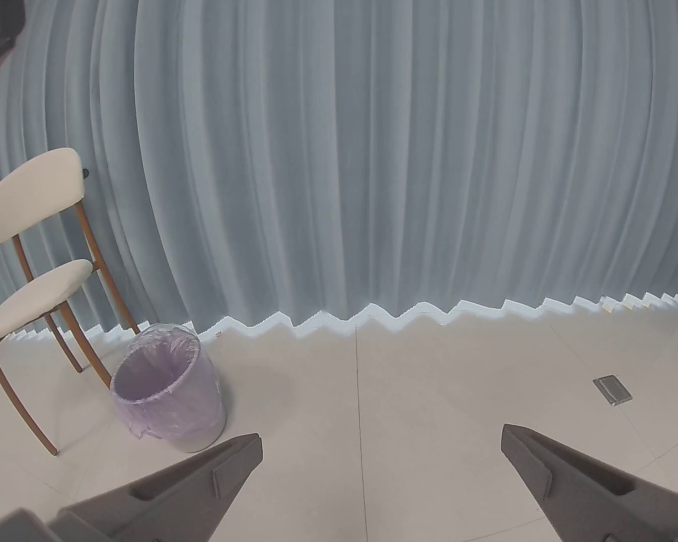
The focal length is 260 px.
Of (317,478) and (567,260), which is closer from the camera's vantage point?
(317,478)

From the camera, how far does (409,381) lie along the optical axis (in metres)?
0.656

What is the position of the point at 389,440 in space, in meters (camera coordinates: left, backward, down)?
(-0.105, -0.507, 0.383)

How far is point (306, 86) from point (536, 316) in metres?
1.108

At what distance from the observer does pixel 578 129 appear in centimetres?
57.7

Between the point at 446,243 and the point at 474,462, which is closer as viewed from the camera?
the point at 474,462

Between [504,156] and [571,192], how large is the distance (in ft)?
0.988

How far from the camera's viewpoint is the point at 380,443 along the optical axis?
505 millimetres

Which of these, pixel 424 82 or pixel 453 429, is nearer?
pixel 453 429

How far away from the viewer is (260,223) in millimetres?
903

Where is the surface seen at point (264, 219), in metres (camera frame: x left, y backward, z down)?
(0.253, -0.885, -0.175)

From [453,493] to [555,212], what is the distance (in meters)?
0.923

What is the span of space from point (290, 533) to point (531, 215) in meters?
1.104

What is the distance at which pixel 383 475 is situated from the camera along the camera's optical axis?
1.418 feet

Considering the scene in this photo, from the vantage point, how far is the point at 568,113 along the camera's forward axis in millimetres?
567

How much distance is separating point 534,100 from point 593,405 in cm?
91.3

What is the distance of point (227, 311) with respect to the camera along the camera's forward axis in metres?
1.049

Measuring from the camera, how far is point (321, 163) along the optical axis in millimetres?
746

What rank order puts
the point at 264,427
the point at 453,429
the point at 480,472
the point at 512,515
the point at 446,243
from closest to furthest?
the point at 512,515
the point at 480,472
the point at 453,429
the point at 264,427
the point at 446,243

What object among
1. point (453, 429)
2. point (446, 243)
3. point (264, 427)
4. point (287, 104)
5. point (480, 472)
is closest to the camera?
point (480, 472)

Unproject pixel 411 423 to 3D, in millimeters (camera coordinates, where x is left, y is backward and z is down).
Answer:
(-165, -537, 362)

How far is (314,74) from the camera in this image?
639 mm

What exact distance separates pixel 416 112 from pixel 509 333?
767 millimetres
